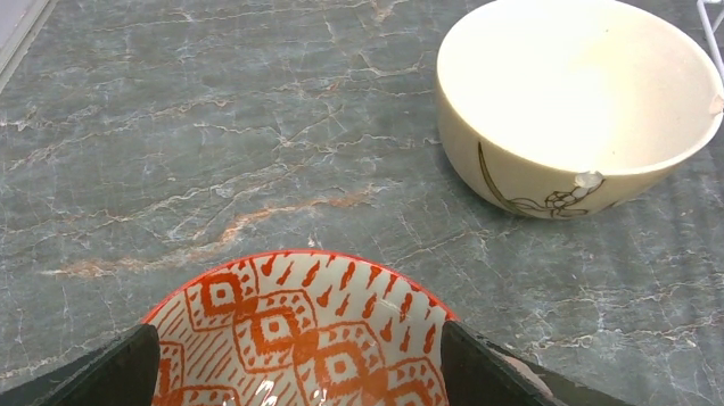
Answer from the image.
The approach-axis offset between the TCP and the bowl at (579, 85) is 14.6 cm.
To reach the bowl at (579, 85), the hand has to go right.
